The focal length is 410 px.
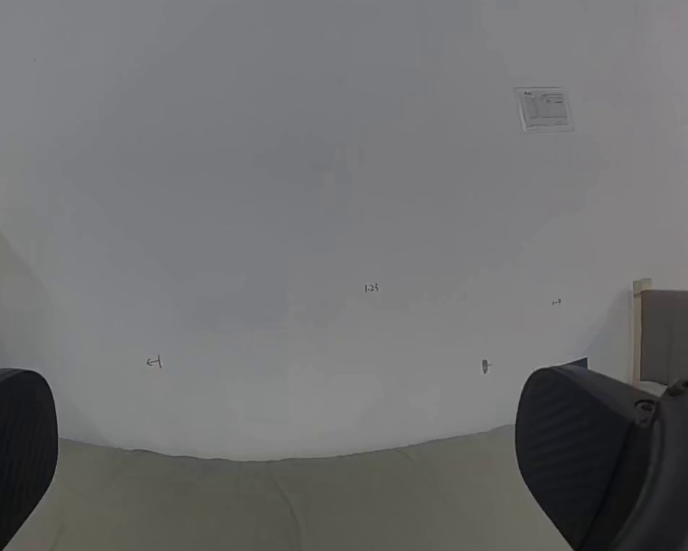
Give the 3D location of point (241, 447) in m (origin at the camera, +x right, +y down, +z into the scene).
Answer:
(-0.283, 0.525, 1.153)

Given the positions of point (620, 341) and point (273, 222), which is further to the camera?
point (620, 341)

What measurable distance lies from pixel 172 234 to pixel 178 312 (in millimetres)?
230

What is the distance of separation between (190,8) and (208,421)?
132.2 centimetres

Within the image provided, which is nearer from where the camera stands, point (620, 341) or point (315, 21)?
point (315, 21)

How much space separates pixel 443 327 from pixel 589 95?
986mm

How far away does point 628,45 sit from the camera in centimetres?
126.3

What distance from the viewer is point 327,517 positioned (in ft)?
2.61

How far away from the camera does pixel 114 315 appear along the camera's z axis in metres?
1.10

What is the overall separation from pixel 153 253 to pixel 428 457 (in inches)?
37.68

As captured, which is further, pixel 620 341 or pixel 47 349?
pixel 620 341

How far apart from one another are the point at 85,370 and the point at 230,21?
4.009 ft

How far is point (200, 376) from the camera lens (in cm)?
113.5

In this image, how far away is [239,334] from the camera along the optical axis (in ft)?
3.75

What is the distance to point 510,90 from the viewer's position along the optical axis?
1.20 metres

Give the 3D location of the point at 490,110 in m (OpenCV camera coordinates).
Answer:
(0.489, -0.505, 1.198)

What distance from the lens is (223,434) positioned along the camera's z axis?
3.762ft

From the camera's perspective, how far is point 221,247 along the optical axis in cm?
112.7

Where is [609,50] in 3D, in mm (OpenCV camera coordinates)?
(1106, -801, 1250)

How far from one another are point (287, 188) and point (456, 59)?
0.70 meters

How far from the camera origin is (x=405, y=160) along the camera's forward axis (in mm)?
1173
